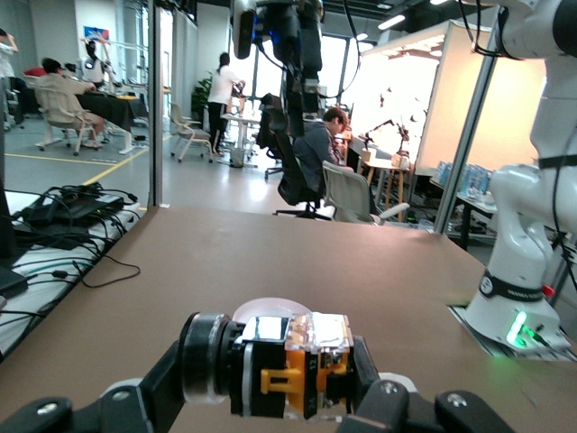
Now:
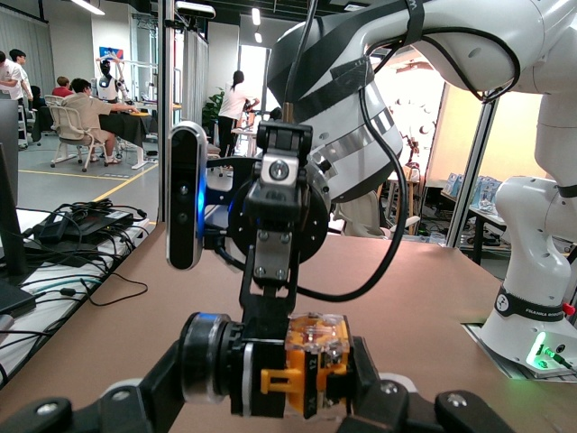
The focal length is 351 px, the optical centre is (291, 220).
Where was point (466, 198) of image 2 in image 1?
[454, 185]
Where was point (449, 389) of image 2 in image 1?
[434, 366]
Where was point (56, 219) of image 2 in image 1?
[45, 202]
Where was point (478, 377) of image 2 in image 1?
[462, 355]
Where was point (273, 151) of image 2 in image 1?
moved
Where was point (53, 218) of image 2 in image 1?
[42, 201]
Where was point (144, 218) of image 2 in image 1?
[135, 202]
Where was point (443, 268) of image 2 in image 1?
[430, 253]
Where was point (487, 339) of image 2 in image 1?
[471, 320]
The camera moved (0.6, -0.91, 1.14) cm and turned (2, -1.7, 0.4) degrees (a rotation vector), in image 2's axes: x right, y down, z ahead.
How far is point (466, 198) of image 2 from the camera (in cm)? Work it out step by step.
In image 1: (454, 185)
Lens distortion: small
Without the rotation = (454, 185) rotated by (-2, 1.7, -0.4) degrees = (466, 196)
Shift in y = 196 − 198 = -2 px, too small to triangulate
Depth by eye ≈ 147.3 cm
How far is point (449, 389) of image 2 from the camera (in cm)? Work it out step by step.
In image 1: (434, 366)
Lens distortion: small
Without the rotation = (434, 366) rotated by (-2, 1.7, -0.4) degrees = (450, 382)
Shift in y = 382 − 389 = -7 px, too small to triangulate
Depth by eye ≈ 69.0 cm
